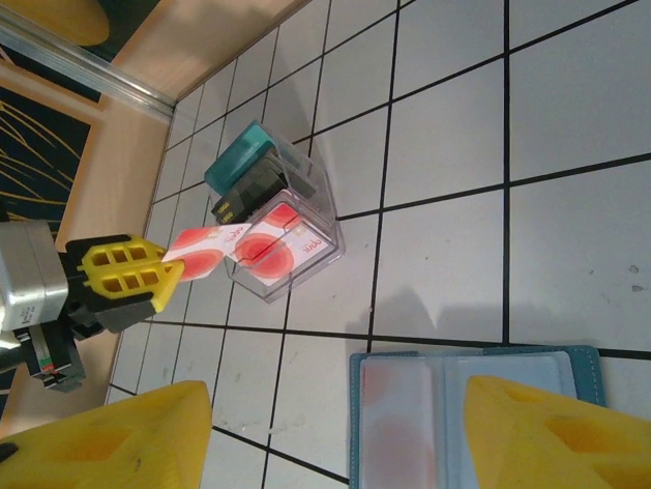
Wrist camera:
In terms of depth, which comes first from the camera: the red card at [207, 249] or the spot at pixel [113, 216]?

The red card at [207, 249]

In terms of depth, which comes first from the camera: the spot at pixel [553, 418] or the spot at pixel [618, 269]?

The spot at pixel [553, 418]

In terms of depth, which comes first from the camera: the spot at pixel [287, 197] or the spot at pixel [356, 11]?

The spot at pixel [287, 197]

